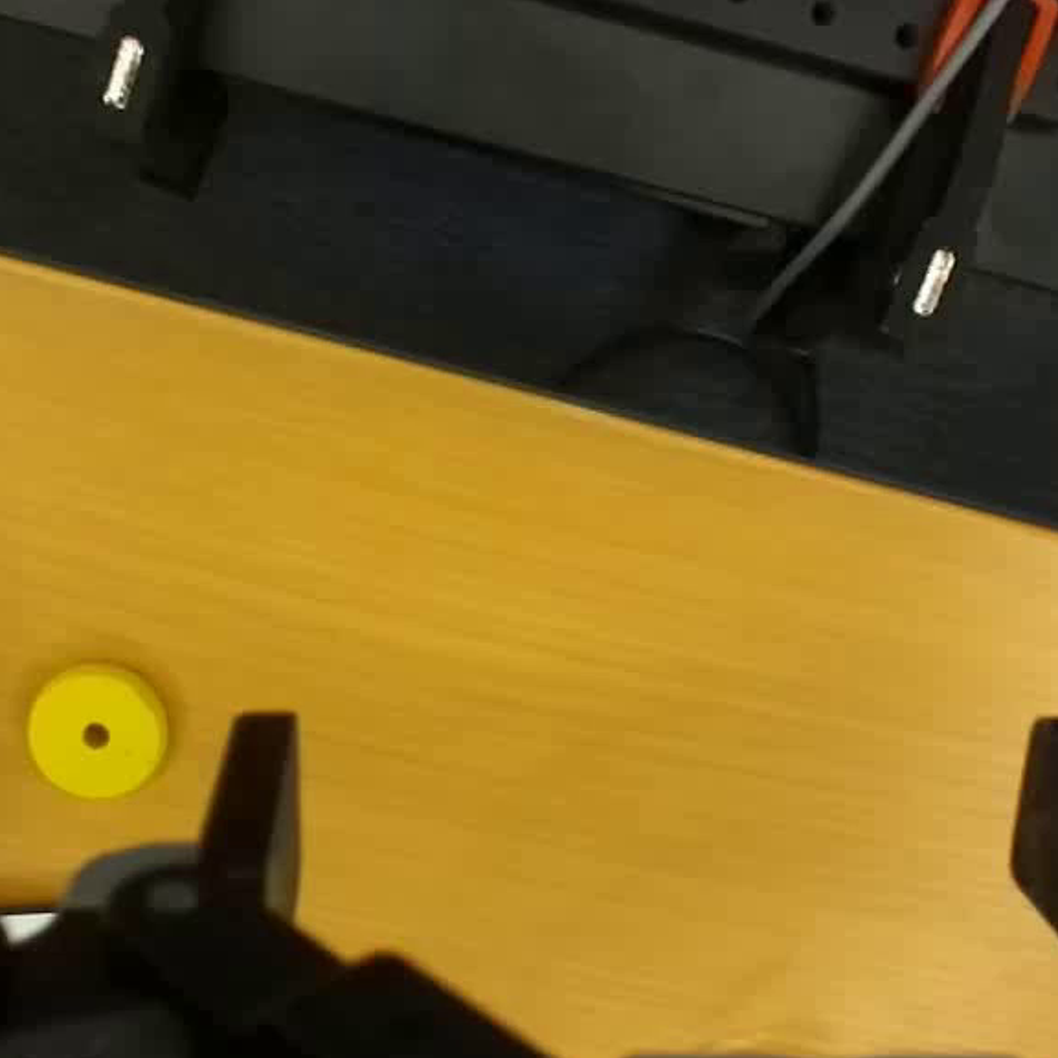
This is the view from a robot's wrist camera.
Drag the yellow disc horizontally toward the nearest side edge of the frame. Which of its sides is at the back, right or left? right
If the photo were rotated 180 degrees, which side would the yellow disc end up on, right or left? right
